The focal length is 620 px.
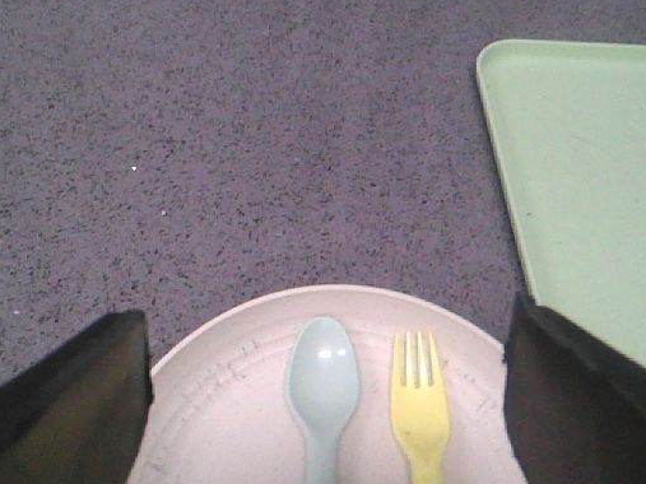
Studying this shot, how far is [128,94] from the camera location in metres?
0.395

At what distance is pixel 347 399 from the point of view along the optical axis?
0.282m

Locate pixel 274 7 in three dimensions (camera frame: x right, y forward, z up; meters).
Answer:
(-0.036, 0.460, 0.176)

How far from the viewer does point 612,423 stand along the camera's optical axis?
82mm

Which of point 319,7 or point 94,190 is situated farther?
point 319,7

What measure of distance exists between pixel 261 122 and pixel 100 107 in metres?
0.101

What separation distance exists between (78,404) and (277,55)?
0.375 meters

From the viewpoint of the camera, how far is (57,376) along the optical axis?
8.5cm

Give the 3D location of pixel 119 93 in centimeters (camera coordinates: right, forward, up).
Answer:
(-13.0, 39.5, 9.5)

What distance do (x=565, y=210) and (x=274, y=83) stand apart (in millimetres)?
199

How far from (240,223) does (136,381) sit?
24.1cm

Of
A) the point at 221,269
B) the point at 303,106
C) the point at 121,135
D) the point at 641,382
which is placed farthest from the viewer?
the point at 303,106

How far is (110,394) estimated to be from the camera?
0.095m

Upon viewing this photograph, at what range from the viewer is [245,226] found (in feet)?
1.125

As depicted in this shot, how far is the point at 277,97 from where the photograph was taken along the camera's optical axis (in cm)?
40.3

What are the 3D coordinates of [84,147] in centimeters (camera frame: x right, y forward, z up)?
(-14.0, 36.7, 5.6)

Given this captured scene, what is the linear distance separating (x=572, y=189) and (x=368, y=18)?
0.649ft

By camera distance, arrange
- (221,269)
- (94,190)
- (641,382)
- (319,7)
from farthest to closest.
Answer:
(319,7) > (94,190) > (221,269) > (641,382)

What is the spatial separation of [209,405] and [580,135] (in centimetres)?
28.1

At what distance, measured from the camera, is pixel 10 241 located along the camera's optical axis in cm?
32.7

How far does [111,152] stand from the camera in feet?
1.202

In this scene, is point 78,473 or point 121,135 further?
point 121,135
